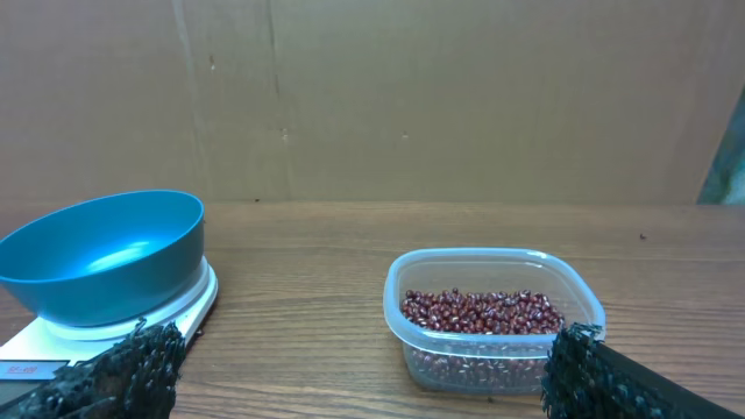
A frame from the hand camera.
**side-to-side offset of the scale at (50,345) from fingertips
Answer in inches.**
10.8 in to the left, approximately.

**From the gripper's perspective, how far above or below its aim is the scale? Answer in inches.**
That's 6.7 in down, gripper frame.

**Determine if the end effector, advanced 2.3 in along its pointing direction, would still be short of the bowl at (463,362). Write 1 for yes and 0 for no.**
1

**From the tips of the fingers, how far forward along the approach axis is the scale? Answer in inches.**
About 6.7 in along the axis.

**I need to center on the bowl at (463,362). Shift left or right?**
Right for the bowl at (463,362).

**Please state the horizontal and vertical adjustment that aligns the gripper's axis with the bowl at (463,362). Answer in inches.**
It's 2.6 in to the right and 5.4 in down.

